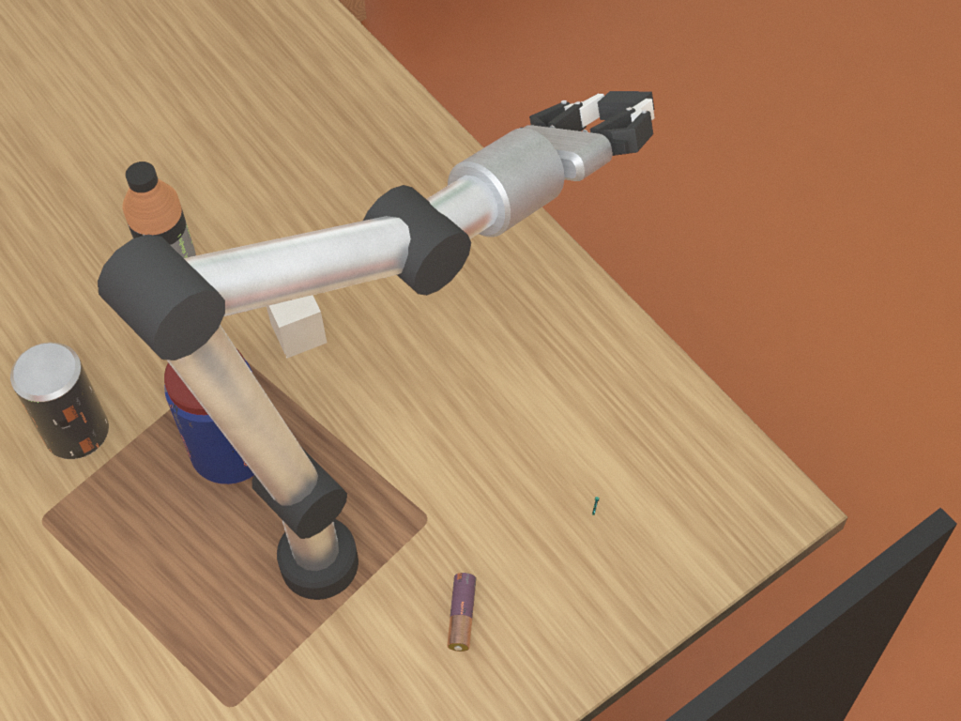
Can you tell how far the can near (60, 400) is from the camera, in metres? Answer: 1.38 meters
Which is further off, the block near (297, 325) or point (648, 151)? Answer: point (648, 151)
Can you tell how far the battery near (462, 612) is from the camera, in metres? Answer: 1.36 meters
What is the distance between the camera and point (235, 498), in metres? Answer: 1.45 meters
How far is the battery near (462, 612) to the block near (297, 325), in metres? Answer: 0.35 meters
